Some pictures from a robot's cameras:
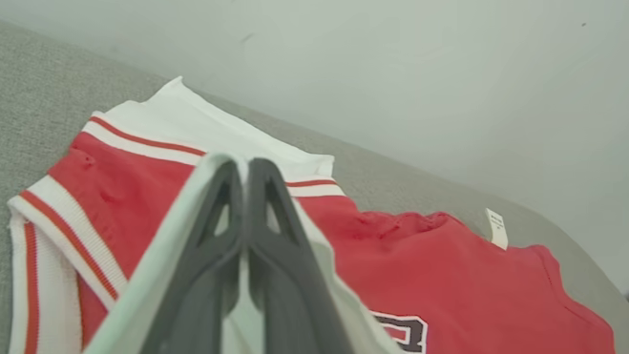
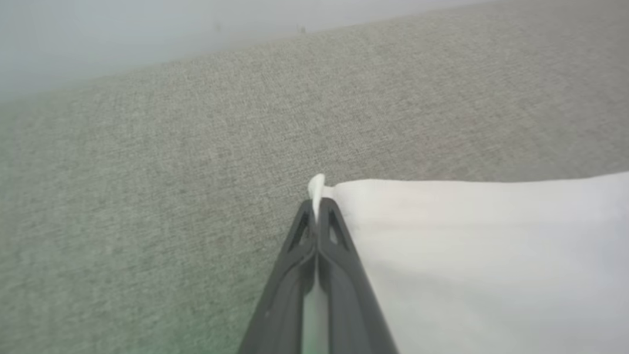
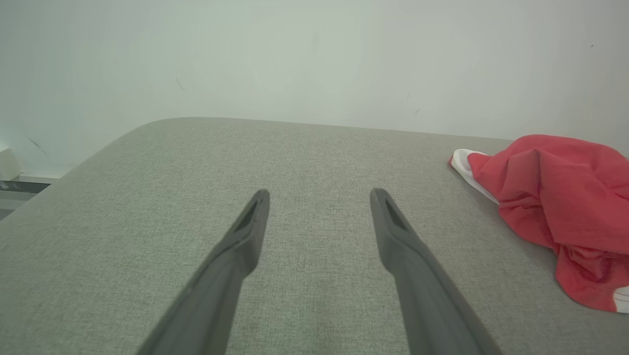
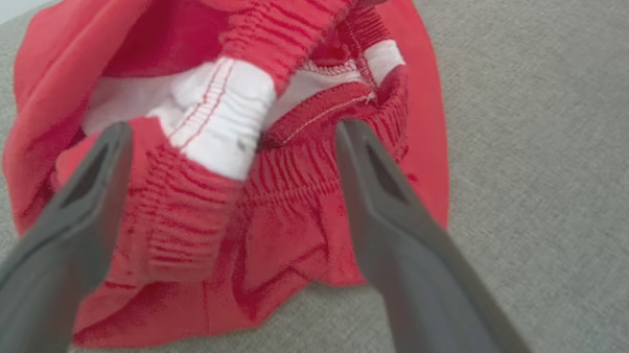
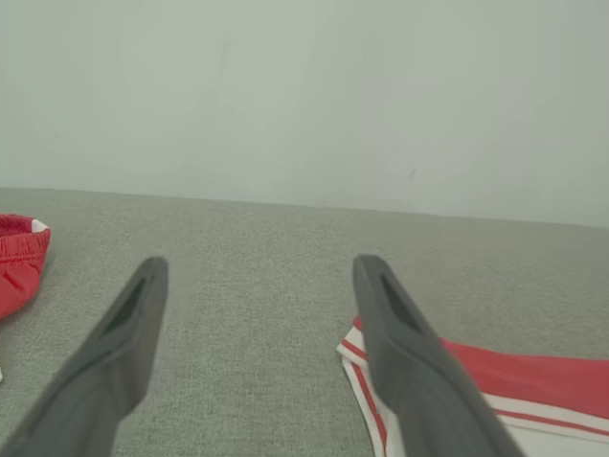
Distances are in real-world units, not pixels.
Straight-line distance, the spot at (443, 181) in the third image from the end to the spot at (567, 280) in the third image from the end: 152 mm.
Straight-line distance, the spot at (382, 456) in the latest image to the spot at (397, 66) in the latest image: 499 mm.
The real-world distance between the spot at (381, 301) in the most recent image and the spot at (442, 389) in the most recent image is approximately 23 mm.
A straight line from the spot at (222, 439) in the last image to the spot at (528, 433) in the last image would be 148 mm long.
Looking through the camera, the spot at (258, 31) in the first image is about 477 mm away.
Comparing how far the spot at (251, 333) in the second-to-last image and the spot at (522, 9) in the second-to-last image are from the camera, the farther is the spot at (522, 9) in the second-to-last image.
